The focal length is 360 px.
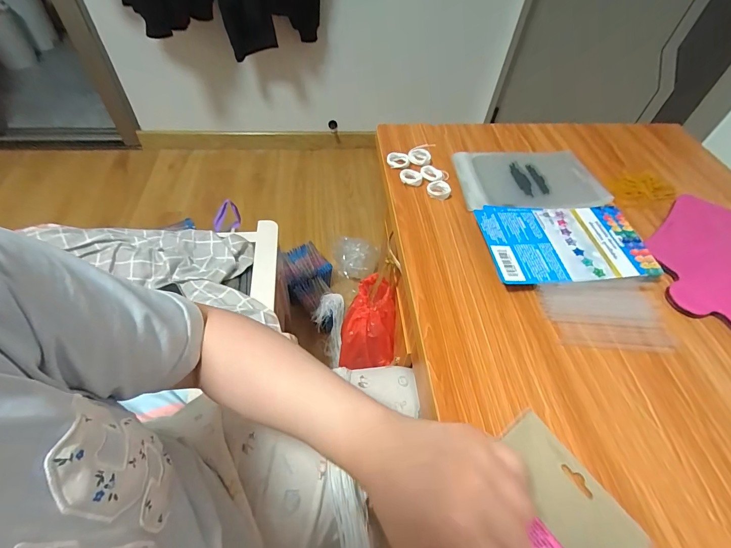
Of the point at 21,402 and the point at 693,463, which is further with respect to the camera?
the point at 693,463

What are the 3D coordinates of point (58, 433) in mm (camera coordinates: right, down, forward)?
(-182, 95, 215)

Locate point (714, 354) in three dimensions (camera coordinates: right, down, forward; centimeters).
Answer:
(35.6, 8.2, 36.9)

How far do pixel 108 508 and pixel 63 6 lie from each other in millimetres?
1838

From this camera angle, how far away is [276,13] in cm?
129.7

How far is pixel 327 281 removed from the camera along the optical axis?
126.6 cm

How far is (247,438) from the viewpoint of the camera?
45.7cm

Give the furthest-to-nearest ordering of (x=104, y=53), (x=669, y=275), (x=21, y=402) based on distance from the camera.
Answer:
(x=104, y=53)
(x=669, y=275)
(x=21, y=402)

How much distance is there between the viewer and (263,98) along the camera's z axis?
1.670 meters

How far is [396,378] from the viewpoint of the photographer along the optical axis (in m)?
0.540

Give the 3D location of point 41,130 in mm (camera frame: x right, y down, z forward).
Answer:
(-1655, -732, 1845)

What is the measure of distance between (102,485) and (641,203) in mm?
677

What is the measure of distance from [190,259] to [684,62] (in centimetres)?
124.7

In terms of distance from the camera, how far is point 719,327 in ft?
1.272

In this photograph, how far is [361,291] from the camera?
70.3cm

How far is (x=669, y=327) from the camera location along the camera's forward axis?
1.262 feet

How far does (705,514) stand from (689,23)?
1.078m

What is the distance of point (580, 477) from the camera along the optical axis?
0.288 metres

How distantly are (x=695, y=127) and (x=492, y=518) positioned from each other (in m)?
0.992

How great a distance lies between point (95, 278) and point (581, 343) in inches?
17.36

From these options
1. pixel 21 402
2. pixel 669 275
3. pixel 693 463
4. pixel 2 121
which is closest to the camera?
pixel 21 402

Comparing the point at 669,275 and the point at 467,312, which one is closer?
the point at 467,312

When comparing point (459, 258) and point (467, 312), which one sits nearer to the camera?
point (467, 312)
